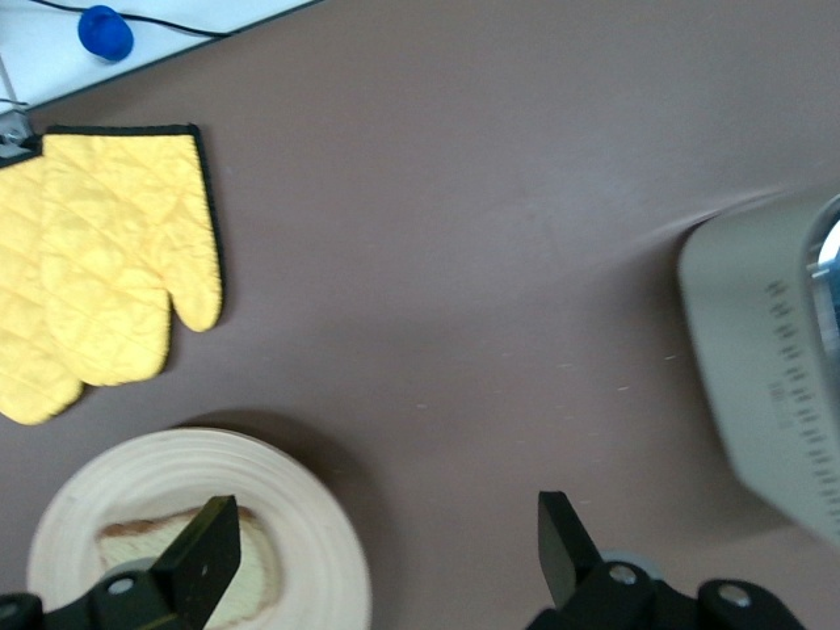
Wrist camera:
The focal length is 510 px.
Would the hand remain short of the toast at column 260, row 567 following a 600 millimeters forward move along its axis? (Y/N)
N
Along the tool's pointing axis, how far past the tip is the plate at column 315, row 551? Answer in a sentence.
The forward distance from the fingertips along the tool axis to the plate at column 315, row 551 is 266 millimeters.
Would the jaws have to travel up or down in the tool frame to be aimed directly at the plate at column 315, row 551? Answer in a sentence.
In the gripper's frame, the vertical direction toward the plate at column 315, row 551 is down.
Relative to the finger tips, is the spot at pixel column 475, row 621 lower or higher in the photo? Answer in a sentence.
In the photo, the spot at pixel column 475, row 621 appears lower than the finger tips.
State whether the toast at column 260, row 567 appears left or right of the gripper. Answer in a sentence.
With respect to the fingers, the toast at column 260, row 567 is located on the left.
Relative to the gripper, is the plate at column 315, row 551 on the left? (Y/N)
Y
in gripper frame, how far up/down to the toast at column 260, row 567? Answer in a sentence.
The up/down move of the end effector in its own frame that lines it up with the toast at column 260, row 567 is 193 millimeters down.
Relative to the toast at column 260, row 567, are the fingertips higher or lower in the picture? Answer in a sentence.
The fingertips are higher in the picture.
